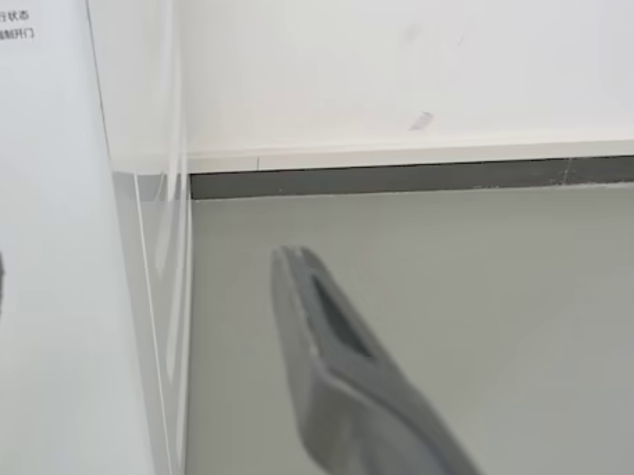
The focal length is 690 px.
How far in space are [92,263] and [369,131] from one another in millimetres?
694

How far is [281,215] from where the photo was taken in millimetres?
962

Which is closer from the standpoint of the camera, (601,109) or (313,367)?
(313,367)

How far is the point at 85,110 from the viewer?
245 mm

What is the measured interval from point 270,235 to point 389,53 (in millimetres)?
268

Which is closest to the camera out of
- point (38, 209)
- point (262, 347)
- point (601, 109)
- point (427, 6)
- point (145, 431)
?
point (38, 209)

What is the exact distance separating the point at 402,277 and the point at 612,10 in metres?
0.382

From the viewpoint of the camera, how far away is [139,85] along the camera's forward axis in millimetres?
367

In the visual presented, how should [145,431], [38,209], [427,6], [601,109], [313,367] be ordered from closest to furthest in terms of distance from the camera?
[313,367] → [38,209] → [145,431] → [427,6] → [601,109]

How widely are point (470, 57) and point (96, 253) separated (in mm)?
708

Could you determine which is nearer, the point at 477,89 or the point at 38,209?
the point at 38,209

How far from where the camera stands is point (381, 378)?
9.0 cm

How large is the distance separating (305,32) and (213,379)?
433 mm

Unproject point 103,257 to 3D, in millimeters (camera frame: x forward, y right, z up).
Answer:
(288, -92, -9)

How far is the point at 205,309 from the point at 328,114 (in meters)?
0.309

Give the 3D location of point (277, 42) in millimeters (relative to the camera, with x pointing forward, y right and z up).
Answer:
(863, -50, 242)

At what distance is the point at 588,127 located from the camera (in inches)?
38.23

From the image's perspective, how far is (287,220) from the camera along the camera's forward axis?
95.2 centimetres

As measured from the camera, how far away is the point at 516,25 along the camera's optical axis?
0.881m

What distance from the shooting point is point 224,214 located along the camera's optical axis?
0.959 m

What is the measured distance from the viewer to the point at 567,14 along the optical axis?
87.9cm

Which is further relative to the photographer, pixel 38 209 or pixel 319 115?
pixel 319 115

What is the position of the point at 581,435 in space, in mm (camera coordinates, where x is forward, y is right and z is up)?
(702, 231, -179)
